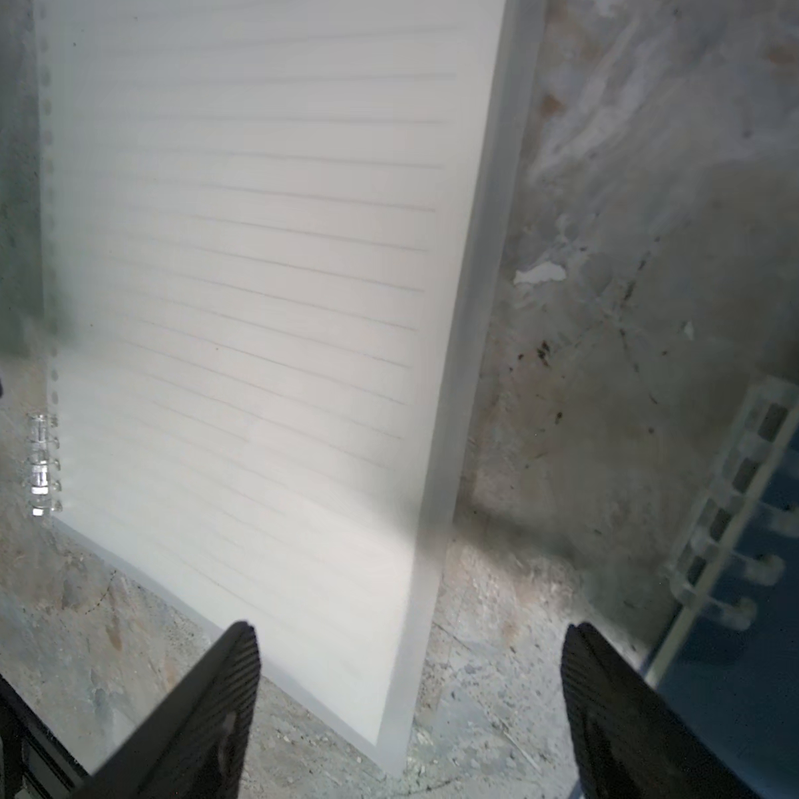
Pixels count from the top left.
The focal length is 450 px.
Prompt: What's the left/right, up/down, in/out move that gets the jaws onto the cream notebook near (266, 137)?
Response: Left: 40mm, up: 92mm and forward: 84mm

